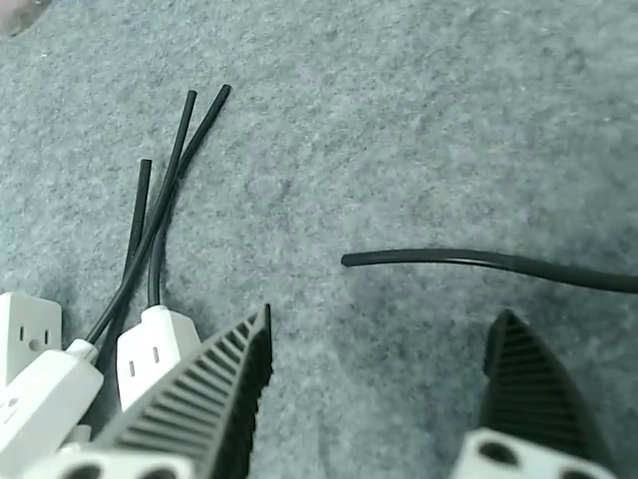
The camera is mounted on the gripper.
Given pixel column 162, row 51 and pixel column 161, row 425, return the one closer to the camera.
Answer:
Pixel column 161, row 425
From this vantage point, how far off is pixel column 225, row 149?
Answer:
21.5 cm
Tell me how far into the scene pixel column 232, row 248 sits, measured from the camera.
Answer:
19.3 cm
Is it the case that pixel column 110, row 311 lies farther from the camera than pixel column 260, row 461? (yes/no)
Answer:
Yes
